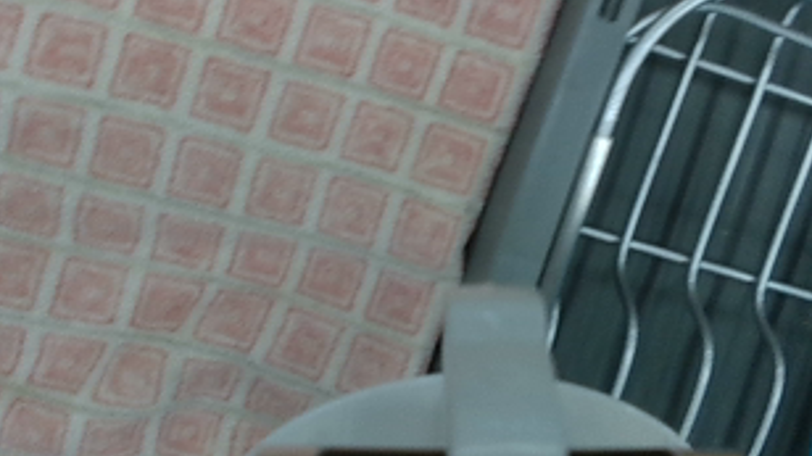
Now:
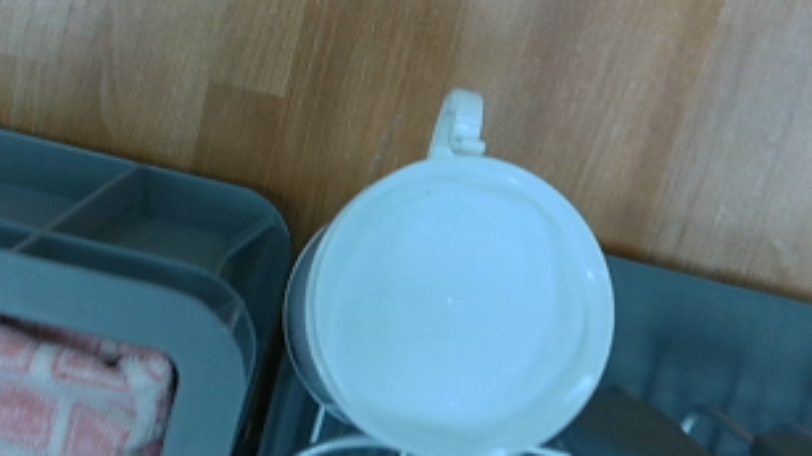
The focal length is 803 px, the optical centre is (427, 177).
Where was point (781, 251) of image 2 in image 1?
out of view
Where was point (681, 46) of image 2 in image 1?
out of view
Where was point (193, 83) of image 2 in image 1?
out of view
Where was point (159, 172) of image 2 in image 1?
out of view
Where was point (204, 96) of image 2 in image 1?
out of view
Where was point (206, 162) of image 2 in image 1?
out of view
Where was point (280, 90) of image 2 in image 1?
out of view
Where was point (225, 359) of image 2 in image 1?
out of view
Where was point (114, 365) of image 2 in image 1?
out of view
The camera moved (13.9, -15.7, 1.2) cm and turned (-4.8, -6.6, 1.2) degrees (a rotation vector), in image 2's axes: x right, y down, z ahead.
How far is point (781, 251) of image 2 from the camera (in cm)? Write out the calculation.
Same point in image 1: out of view, so can't triangulate
Depth ≈ 32.1 cm
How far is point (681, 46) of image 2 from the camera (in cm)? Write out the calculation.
Same point in image 1: out of view, so can't triangulate
Depth ≈ 30.0 cm
